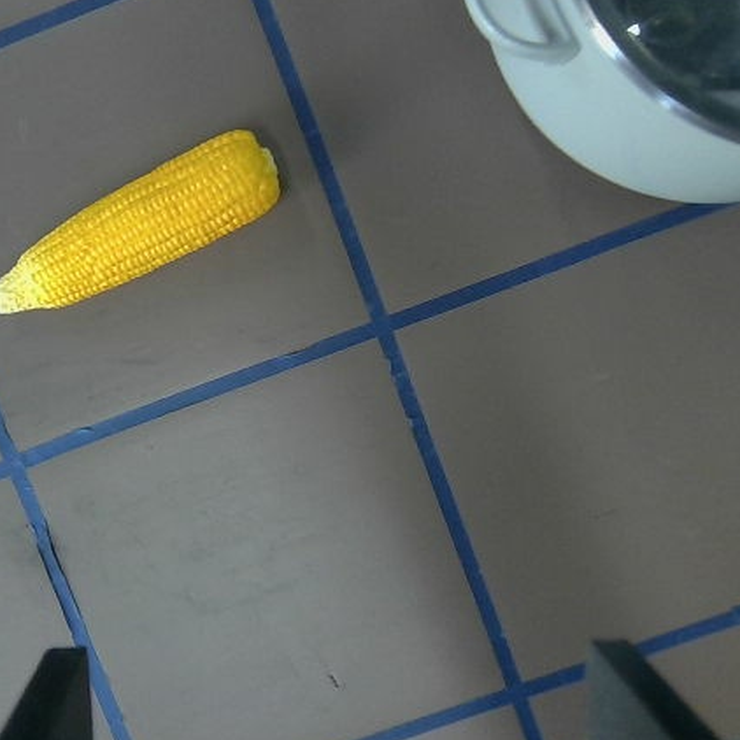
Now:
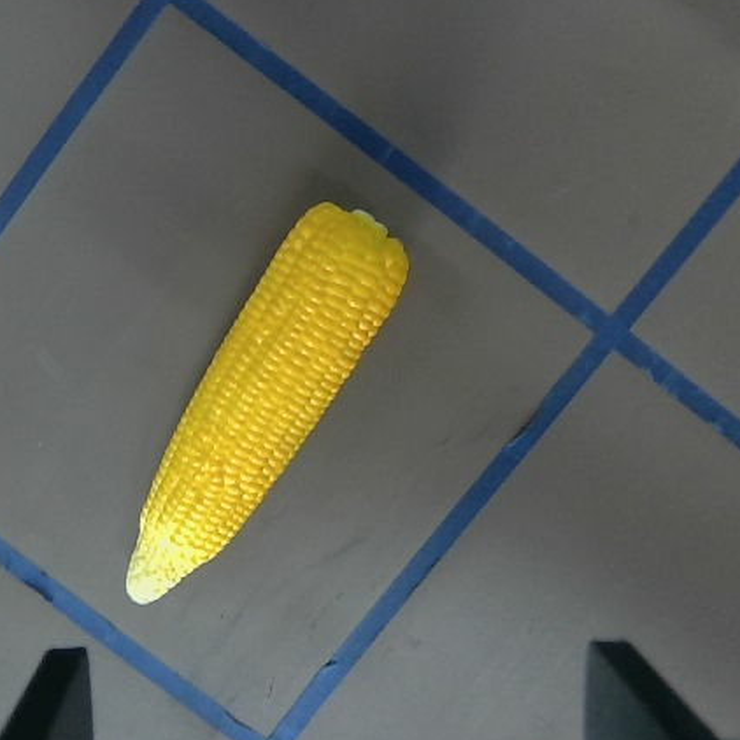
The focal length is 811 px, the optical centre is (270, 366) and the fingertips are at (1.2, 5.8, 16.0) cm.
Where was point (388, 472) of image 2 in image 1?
[195, 328]
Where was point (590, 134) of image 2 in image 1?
[439, 196]
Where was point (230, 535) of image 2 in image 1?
[70, 298]
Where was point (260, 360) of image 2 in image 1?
[150, 197]
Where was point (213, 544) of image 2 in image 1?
[56, 296]
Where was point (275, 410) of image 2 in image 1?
[142, 233]
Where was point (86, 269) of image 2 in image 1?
[83, 84]
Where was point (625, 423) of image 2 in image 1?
[357, 387]
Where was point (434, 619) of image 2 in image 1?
[169, 439]
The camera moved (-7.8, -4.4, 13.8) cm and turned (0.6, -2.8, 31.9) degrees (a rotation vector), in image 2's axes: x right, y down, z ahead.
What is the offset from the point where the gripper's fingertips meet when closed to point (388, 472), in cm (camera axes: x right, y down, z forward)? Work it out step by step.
Same point in image 1: (195, 328)
Lens distortion: small
With the camera's turn undone = (195, 328) rotated by (-0.6, 2.8, -31.9) degrees = (226, 371)
Shift in x = 226 - 388 = -162 px
Pixels from centre = 226 - 270 = -44 px
Depth = (focal length * move right - pixels from centre * move ahead) / shift = (811 * (-7.8) - (-44) * 13.8) / (-162) = (-6325.8 - (-607.2)) / (-162) = -5718.6 / (-162) = 35.3 cm
Right of the camera = (x - centre x) * depth / focal length = (388 - 270) * 35.3 / 811 = 5.1 cm
Down from the camera = (y - centre y) * depth / focal length = (472 - 366) * 35.3 / 811 = 4.6 cm
From the fingertips = (right, down, depth) - fingertips = (5.1, 4.6, 35.3) - (1.2, 5.8, 16.0) = (3.9, -1.2, 19.3) cm
Would the fingertips close on that exact spot? no
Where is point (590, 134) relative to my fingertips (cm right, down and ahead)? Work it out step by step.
Same point in image 1: (439, 196)
Lens distortion: small
With the camera's turn undone = (439, 196) rotated by (-0.6, 2.8, -31.9) degrees = (364, 128)
Shift in x = 364 - 590 = -226 px
Pixels from centre = 364 - 270 = 94 px
Depth = (focal length * move right - pixels from centre * move ahead) / shift = (811 * (-7.8) - 94 * 13.8) / (-226) = (-6325.8 - 1297.2) / (-226) = -7623 / (-226) = 33.7 cm
Right of the camera = (x - centre x) * depth / focal length = (590 - 270) * 33.7 / 811 = 13.3 cm
Down from the camera = (y - centre y) * depth / focal length = (134 - 366) * 33.7 / 811 = -9.6 cm
From the fingertips = (right, down, depth) - fingertips = (13.3, -9.6, 33.7) - (1.2, 5.8, 16.0) = (12.1, -15.4, 17.7) cm
Would the fingertips close on that exact spot? no
